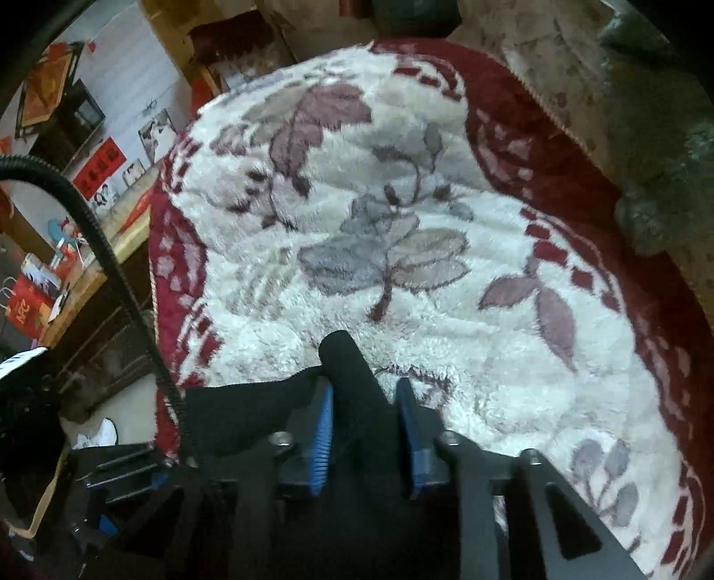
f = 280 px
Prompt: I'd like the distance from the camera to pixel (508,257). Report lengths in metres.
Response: 0.173 metres

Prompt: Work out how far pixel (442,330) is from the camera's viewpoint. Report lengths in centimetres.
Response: 15.0 centimetres

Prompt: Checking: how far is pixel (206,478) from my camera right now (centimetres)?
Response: 5.6 centimetres

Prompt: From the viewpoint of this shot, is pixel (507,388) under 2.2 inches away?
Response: nope

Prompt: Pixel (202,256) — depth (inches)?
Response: 9.6 inches

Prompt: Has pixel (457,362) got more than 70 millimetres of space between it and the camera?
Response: yep

